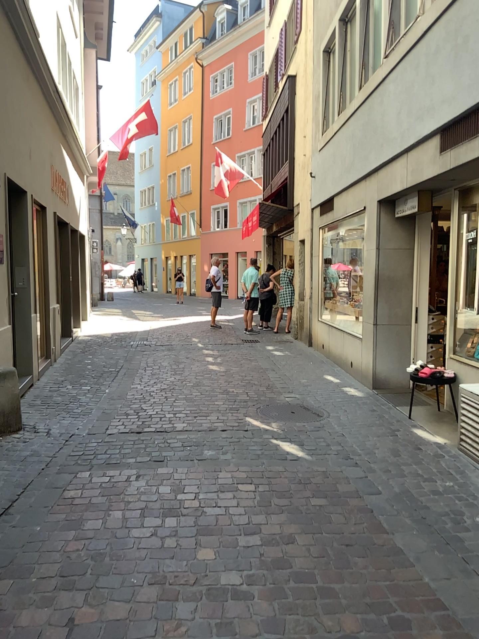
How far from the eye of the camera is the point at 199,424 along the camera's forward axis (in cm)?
482

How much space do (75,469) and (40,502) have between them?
0.52 metres

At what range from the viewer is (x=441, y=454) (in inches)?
163

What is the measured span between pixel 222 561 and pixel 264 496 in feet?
2.61

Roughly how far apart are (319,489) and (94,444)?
1859 millimetres

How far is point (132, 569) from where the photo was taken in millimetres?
2465

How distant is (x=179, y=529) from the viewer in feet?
9.34

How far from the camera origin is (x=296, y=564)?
2.53m

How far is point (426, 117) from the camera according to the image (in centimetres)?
440

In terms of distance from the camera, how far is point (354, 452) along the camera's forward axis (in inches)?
165

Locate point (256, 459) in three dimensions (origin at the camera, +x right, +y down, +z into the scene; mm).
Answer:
(123, 1056, 3969)

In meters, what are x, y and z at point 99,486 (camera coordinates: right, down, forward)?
(-0.90, 1.08, 3.40)

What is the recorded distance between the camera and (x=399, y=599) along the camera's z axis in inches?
89.7

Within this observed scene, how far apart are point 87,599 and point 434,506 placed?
2044 mm

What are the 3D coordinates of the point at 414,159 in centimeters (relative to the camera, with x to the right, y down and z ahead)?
(158, -144, 485)

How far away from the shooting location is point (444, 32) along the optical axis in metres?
4.11
